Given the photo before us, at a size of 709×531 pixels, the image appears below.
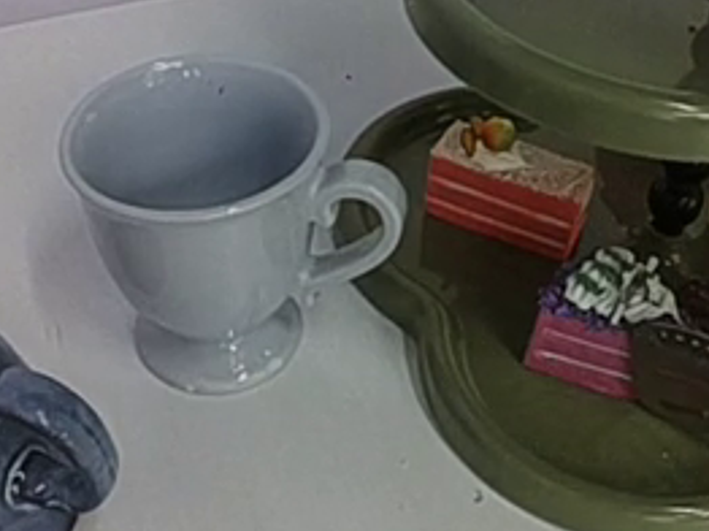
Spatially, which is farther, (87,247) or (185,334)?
(87,247)

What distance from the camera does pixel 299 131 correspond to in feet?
0.997

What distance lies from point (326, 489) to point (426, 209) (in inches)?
5.33

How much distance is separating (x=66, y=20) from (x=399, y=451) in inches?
13.63

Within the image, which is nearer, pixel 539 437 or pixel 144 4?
pixel 539 437

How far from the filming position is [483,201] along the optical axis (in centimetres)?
37.3

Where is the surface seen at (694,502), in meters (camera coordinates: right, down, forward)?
(0.110, 0.080, 0.283)

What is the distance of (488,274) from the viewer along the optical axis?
367 millimetres

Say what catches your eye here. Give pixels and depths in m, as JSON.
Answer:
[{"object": "red cake", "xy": [510, 190], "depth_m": 0.363}, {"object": "white cup", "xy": [204, 218], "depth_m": 0.261}, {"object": "pink cake", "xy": [583, 340], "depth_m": 0.313}]

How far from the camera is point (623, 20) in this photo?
255 millimetres

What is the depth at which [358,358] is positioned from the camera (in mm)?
347

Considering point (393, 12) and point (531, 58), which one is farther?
point (393, 12)

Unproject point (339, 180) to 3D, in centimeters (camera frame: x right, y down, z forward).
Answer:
(-0.5, -2.6, 28.6)

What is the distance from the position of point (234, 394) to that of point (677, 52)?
19.5 centimetres

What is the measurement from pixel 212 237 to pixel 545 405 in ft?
0.441

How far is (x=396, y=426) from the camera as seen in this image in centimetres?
32.5

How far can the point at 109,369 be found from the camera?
34.2cm

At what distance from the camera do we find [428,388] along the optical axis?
332 mm
